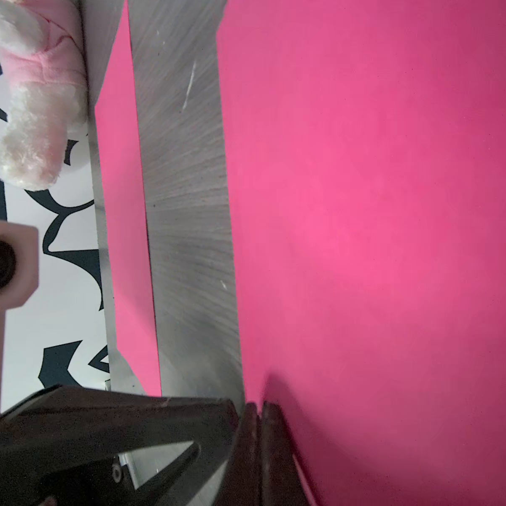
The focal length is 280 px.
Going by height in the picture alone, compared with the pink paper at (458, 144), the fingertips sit lower.
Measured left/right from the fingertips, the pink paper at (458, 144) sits 31 millimeters right.
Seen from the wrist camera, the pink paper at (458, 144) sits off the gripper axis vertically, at 82 millimeters up.
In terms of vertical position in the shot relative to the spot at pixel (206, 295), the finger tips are further down.
